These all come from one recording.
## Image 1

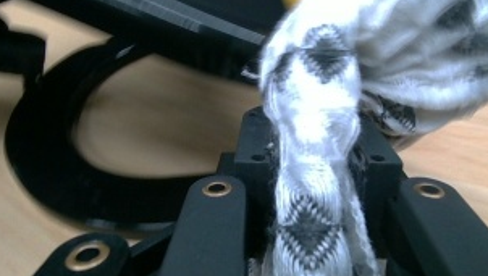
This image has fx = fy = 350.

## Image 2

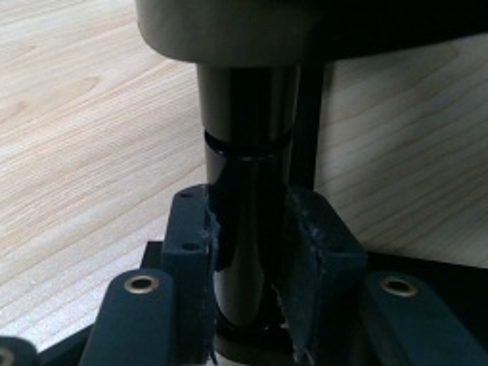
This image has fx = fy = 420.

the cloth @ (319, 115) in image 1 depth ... 73mm.
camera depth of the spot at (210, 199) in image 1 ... 72mm.
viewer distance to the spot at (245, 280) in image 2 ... 93mm.
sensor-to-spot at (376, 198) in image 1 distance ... 79mm.
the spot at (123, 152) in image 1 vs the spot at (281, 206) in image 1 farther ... The spot at (123, 152) in image 1.
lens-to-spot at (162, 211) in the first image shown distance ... 214mm.
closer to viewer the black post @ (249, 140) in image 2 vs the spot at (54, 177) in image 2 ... The black post @ (249, 140) in image 2.
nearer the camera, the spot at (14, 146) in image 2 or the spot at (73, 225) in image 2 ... The spot at (73, 225) in image 2.
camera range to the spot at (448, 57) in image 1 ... 86mm.
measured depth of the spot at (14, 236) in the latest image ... 149mm.
